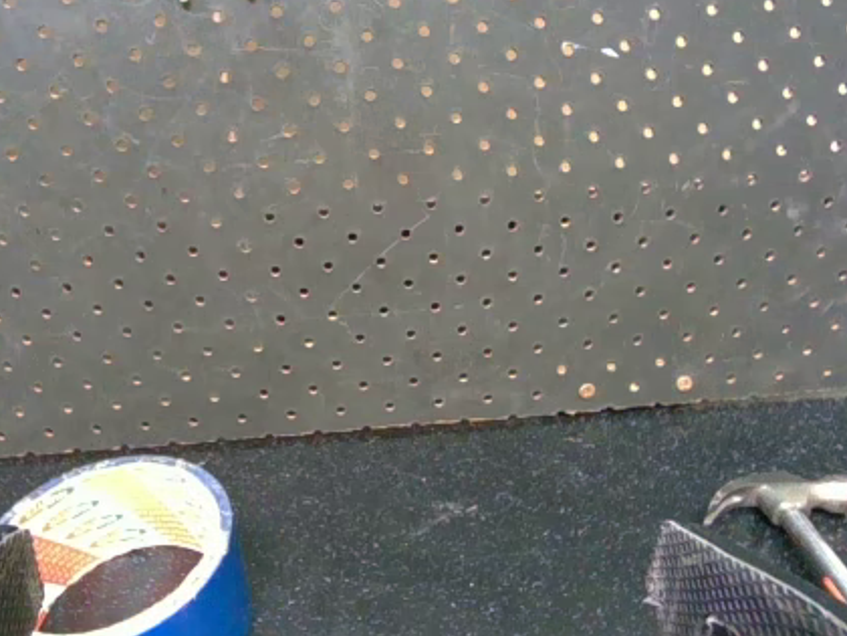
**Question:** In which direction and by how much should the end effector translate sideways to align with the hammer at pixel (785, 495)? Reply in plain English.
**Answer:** Lining my fingers up with the hammer at pixel (785, 495) takes a sideways move of 18.2 cm to the right.

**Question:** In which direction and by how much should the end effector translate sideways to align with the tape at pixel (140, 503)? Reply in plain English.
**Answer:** Lining my fingers up with the tape at pixel (140, 503) takes a sideways move of 8.8 cm to the left.

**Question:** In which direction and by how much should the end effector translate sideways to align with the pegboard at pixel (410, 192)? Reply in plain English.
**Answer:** Lining my fingers up with the pegboard at pixel (410, 192) takes a sideways move of 2.6 cm to the right.

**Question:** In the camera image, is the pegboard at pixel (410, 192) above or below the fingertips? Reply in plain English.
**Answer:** In the camera image, the pegboard at pixel (410, 192) is above the fingertips.

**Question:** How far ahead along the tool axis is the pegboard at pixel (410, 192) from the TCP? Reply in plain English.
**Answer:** Along where the gripper points, the separation between its tips and the pegboard at pixel (410, 192) is 23.2 cm.

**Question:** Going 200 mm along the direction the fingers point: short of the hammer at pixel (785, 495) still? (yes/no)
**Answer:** no

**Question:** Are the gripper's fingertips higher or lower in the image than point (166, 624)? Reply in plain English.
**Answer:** The gripper's fingertips are higher in the image.

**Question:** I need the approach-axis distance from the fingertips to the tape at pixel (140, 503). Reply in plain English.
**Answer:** The approach depth from the fingertips to the tape at pixel (140, 503) is about 13.3 cm.

